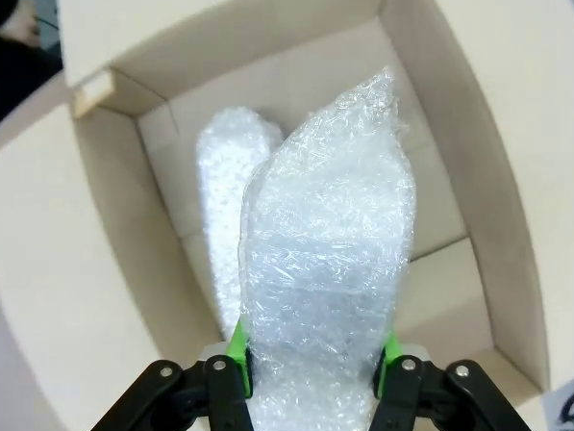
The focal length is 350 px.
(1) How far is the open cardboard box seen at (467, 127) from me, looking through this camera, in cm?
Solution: 22.1
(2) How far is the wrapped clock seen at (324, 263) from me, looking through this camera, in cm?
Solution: 10.1
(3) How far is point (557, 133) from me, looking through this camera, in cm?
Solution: 17.8
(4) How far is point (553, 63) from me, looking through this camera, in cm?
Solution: 17.3
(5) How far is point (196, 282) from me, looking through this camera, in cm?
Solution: 30.7
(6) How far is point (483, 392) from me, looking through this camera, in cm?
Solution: 8.0
